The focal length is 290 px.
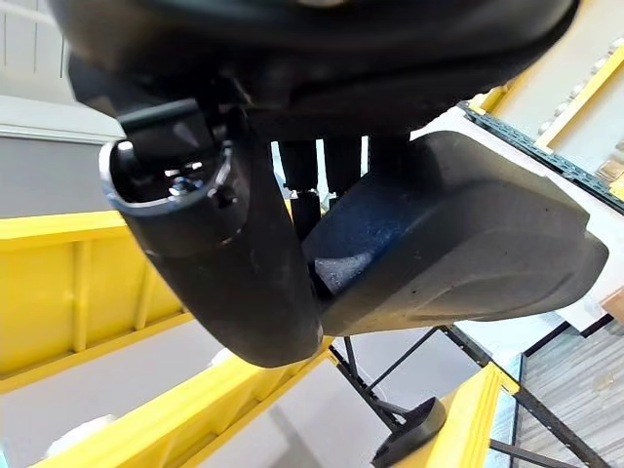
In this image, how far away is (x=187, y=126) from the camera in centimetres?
4.9

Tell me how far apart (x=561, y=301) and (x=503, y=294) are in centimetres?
8.2

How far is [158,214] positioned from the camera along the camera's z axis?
0.050m

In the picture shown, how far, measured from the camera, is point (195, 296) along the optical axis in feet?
0.215

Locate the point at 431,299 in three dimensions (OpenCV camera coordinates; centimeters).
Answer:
(4.0, 1.8, 9.7)

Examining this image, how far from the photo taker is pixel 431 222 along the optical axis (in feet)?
0.263

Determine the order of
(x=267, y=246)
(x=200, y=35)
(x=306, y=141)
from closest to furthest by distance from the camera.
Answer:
(x=200, y=35) → (x=267, y=246) → (x=306, y=141)

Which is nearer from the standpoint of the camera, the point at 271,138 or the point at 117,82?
the point at 117,82

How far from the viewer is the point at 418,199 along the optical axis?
0.083 metres

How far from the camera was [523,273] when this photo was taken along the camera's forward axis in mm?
109

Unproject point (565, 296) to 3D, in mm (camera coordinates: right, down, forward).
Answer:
(136, 27, 156)

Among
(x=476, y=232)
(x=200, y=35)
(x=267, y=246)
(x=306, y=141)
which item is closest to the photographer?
(x=200, y=35)

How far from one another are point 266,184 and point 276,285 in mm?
23

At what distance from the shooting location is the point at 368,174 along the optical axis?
96 millimetres

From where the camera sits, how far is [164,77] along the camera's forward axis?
0.047 metres

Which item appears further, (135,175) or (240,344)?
(240,344)

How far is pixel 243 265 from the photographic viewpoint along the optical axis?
2.40 inches

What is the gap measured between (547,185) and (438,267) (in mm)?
64

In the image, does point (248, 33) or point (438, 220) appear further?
point (438, 220)

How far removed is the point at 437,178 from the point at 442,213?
0.034 ft

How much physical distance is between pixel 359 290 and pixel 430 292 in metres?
0.026

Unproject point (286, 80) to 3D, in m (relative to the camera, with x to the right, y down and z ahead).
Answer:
(-0.004, -0.028, 0.049)

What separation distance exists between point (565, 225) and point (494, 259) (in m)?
0.046
